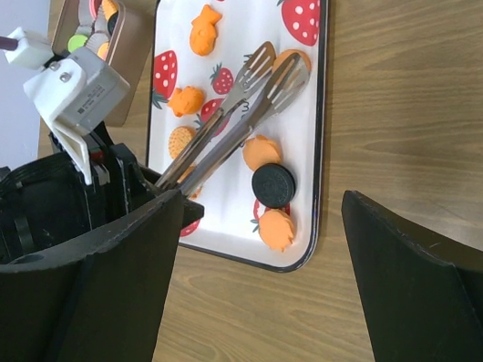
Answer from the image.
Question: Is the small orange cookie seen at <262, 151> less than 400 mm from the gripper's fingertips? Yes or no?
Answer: yes

